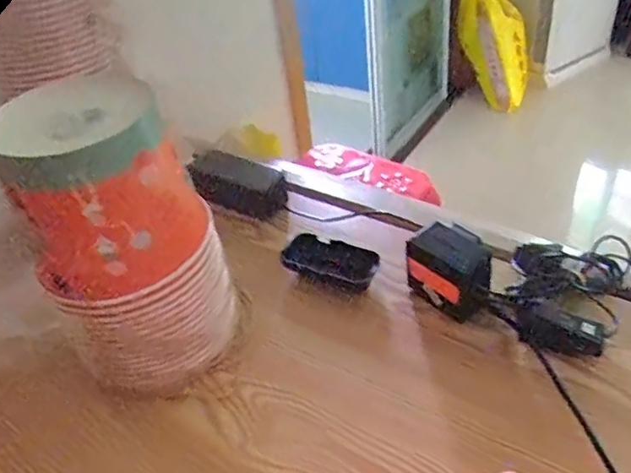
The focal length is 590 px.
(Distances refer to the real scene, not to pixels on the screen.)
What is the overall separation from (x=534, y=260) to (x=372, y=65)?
190.5 cm

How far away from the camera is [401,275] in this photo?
0.639 meters

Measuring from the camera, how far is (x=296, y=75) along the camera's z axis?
1532 mm

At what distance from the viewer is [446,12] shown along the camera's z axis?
2.269 m

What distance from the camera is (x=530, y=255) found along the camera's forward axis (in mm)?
574

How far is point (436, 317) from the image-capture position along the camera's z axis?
0.588 m

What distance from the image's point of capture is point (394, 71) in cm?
233.8

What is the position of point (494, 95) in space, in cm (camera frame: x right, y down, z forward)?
(77.8, -61.0, 251.3)

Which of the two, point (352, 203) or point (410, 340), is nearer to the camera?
point (410, 340)

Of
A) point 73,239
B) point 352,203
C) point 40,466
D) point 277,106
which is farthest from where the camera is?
point 277,106

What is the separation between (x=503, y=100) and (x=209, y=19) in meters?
1.418

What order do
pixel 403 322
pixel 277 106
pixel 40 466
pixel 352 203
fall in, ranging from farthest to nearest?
pixel 277 106, pixel 352 203, pixel 403 322, pixel 40 466

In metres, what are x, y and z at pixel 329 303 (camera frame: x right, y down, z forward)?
(0.015, 0.072, 0.633)

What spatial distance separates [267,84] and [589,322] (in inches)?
45.49

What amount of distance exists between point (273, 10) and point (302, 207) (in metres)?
0.807

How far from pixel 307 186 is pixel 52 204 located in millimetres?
411

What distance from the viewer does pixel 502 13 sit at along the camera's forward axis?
7.327 feet

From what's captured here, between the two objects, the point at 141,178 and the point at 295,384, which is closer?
the point at 141,178

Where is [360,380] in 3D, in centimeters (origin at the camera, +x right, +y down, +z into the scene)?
(4.2, 13.6, 55.3)

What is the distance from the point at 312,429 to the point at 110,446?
0.179 metres

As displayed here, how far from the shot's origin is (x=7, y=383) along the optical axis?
0.570m

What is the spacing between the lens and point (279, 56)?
4.752 ft
